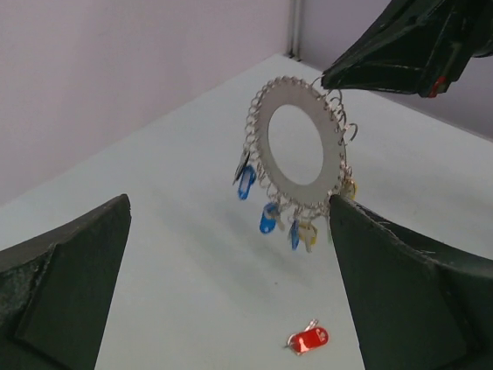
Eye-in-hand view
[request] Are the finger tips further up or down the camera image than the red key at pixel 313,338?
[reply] Up
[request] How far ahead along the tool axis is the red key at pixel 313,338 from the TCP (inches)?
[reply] Around 0.8 in
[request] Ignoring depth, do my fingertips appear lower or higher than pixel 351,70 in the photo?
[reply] Lower
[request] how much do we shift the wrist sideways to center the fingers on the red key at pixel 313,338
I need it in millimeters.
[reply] 106 mm right
